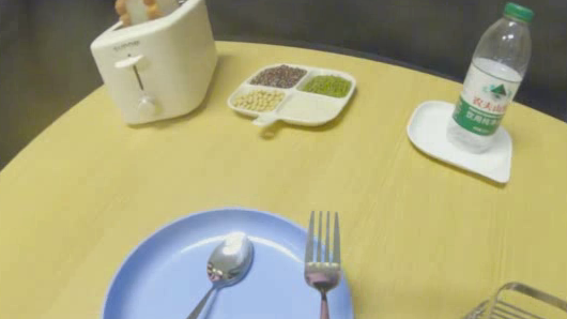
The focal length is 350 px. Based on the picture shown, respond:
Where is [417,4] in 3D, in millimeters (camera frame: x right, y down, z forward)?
(217, -339, 546)

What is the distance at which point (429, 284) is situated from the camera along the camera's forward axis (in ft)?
0.887

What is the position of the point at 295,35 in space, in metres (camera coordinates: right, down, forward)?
(0.016, -0.310, 0.716)

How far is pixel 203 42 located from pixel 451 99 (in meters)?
0.393

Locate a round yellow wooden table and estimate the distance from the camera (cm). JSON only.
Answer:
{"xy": [70, 204], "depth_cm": 38.9}

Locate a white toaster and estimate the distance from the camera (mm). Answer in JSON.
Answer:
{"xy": [155, 60], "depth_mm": 410}

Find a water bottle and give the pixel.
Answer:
[494, 78]

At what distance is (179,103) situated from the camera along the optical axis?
0.470m

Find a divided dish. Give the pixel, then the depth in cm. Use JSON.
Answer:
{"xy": [292, 94], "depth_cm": 49.3}

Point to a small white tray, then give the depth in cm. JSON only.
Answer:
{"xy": [437, 136], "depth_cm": 43.0}

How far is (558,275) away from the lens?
0.259 m

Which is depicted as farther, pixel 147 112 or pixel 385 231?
pixel 147 112

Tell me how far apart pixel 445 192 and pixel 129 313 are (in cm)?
34.7

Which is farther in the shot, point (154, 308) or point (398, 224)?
point (398, 224)

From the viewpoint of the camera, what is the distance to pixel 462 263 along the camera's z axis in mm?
283

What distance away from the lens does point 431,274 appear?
27.7 cm

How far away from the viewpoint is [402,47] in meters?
0.627

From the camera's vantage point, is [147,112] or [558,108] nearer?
[147,112]

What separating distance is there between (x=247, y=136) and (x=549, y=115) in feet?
1.809

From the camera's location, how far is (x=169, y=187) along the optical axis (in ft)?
1.276

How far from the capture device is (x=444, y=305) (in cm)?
25.2

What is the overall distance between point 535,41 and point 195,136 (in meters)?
0.576

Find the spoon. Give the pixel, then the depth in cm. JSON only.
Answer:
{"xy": [198, 312], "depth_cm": 24.3}
